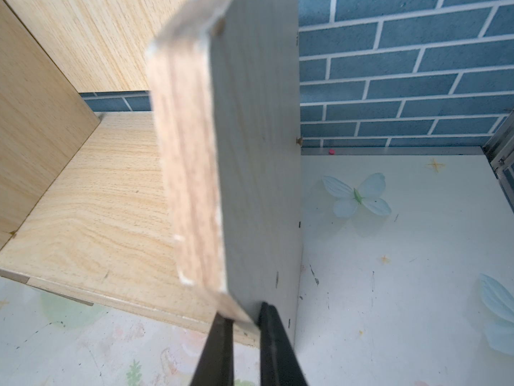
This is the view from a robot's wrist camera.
> How far from the camera would you say the bookshelf at (102, 186) is?
Looks like 19.8 centimeters.
> How far to the left or right of where the gripper is pointing is the bookshelf at (102, 186)?
Close to 11.4 centimeters left.
